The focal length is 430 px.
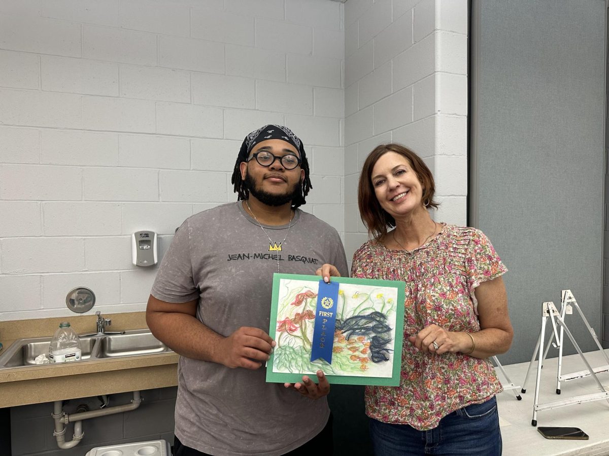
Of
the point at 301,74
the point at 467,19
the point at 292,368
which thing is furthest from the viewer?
the point at 301,74

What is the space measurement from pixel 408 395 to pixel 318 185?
181 centimetres

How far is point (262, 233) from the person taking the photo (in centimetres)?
142

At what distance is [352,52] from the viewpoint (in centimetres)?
286

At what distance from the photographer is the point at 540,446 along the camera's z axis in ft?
4.97

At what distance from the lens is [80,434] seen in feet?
7.68

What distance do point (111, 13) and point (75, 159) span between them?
34.0 inches

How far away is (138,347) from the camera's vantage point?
2475 mm

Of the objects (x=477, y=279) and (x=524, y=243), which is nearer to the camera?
(x=477, y=279)

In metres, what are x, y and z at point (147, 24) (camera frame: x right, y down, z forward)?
(-0.92, -1.20, 2.52)

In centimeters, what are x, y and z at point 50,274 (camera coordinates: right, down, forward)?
(-141, 26, 238)

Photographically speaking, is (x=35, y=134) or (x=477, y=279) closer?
(x=477, y=279)

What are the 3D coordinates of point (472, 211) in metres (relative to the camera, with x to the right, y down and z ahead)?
(0.85, -0.08, 2.19)

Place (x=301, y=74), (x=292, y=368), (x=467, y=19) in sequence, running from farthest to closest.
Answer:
(x=301, y=74) → (x=467, y=19) → (x=292, y=368)

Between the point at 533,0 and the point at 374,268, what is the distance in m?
1.87

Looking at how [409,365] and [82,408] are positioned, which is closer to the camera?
[409,365]

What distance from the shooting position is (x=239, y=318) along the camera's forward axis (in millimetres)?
1354

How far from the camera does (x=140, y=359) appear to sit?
206 cm

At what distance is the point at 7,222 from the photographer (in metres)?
2.31

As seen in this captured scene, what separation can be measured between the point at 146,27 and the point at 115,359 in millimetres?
1867

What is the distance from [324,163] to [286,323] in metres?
1.86

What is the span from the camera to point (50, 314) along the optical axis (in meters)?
2.39

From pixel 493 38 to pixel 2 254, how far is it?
2.81 metres
